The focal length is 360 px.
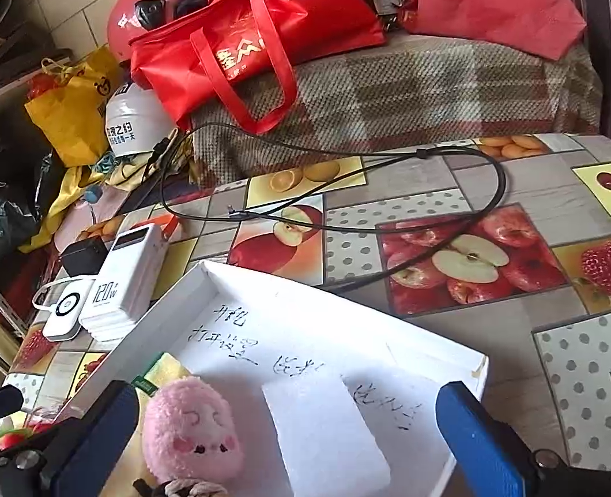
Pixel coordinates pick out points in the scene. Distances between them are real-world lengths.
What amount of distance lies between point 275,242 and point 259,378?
0.165 meters

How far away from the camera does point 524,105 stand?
1.450ft

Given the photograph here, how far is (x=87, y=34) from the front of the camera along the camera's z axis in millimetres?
697

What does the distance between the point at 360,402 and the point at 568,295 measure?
0.187 meters

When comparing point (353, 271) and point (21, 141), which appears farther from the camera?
point (21, 141)

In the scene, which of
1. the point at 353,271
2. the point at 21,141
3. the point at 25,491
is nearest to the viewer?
the point at 25,491

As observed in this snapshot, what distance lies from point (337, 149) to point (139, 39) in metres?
0.394

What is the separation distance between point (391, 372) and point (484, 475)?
6.01 inches

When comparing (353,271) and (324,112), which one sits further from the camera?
(324,112)

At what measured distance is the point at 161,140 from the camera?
0.671 meters

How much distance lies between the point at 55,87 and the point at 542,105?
921 mm

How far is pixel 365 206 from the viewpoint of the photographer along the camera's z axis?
38.3cm

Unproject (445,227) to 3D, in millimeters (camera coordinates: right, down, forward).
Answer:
(134, -22, 323)

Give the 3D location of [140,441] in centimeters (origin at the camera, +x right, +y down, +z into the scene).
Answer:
(-10.7, 12.4, 18.9)

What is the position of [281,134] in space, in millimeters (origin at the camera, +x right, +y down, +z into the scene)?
(-38, -189, 570)

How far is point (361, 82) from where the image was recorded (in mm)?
498

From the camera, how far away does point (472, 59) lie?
43.3cm

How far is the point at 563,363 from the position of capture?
0.621 ft

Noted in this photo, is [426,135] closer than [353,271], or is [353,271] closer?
[353,271]

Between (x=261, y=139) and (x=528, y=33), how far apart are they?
0.468 m

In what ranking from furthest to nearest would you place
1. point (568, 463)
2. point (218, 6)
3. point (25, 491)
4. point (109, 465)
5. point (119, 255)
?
point (218, 6) > point (119, 255) > point (568, 463) > point (109, 465) > point (25, 491)

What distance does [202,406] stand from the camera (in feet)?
0.611

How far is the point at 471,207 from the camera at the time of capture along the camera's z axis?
337mm
